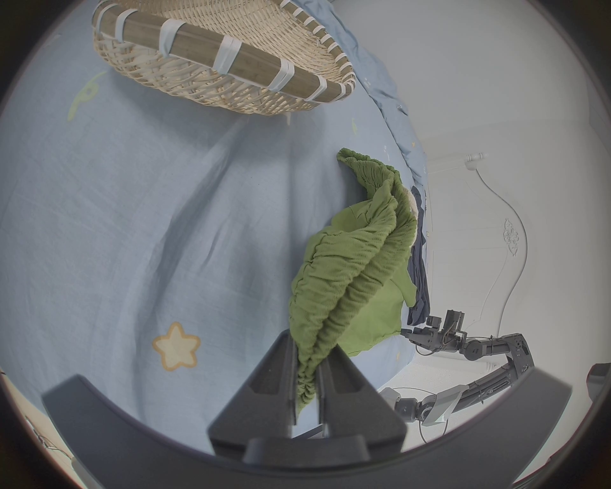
Tell me: the surface at (294,228) or the surface at (266,222), which is nearer the camera?
a. the surface at (294,228)
b. the surface at (266,222)
b
Tell me the distance from the camera to the surface at (232,380).
a. 0.11 metres
b. 0.21 metres
c. 0.40 metres
a
From the camera, how far is the surface at (292,268)?
a. 0.67 metres
b. 1.35 metres
c. 0.17 metres
d. 0.34 metres
c
Please tell me the depth of the surface at (303,183) as seen from the camera.
a. 0.11 metres
b. 0.04 metres
c. 0.06 metres
d. 0.19 metres
d
